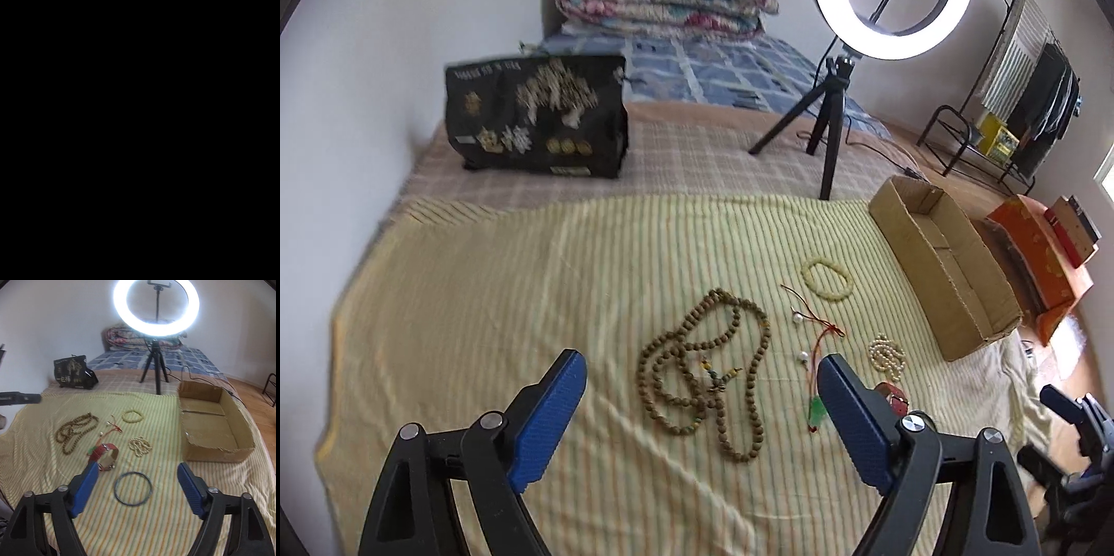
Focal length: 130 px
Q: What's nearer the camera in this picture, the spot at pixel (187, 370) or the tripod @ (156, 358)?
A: tripod @ (156, 358)
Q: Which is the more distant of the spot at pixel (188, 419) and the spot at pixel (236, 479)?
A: spot at pixel (188, 419)
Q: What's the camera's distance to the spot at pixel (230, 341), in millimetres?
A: 1161
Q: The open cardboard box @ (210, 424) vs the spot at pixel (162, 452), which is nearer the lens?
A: spot at pixel (162, 452)
